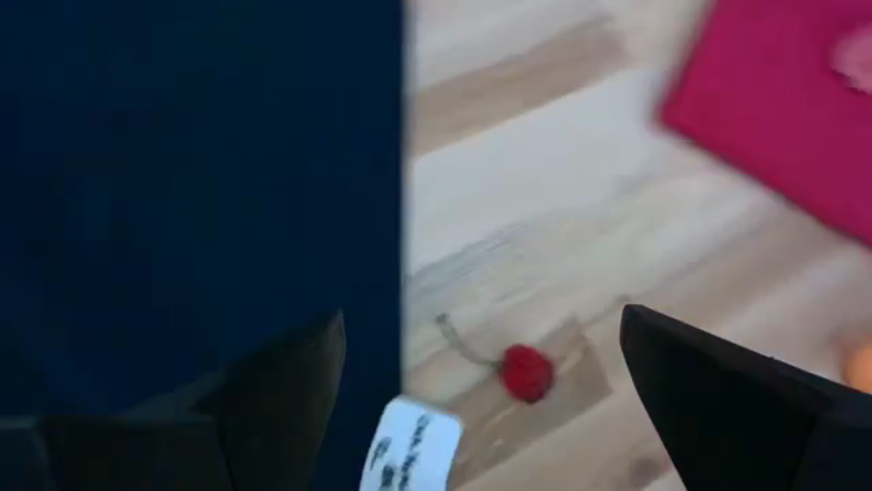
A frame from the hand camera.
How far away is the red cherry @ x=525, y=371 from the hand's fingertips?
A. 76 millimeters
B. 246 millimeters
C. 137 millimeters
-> A.
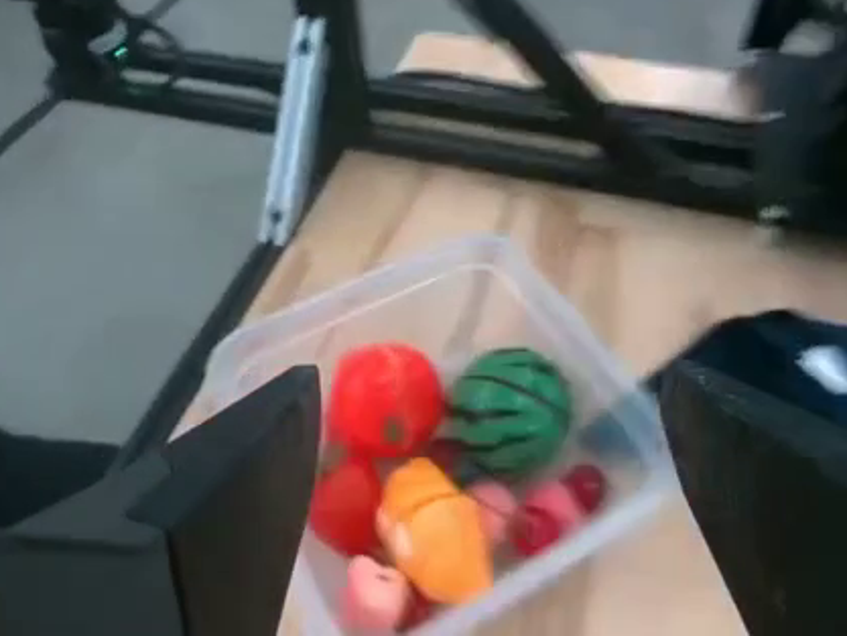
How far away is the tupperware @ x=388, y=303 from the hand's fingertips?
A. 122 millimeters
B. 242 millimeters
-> B.
